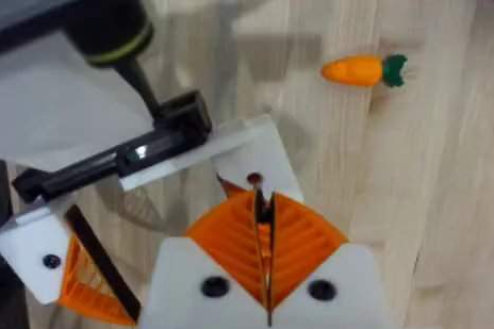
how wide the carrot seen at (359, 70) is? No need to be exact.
The carrot seen at (359, 70): about 3 centimetres.
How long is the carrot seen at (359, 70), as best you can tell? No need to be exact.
I make the carrot seen at (359, 70) about 7 centimetres.
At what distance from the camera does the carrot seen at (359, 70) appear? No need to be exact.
Maybe 36 centimetres.
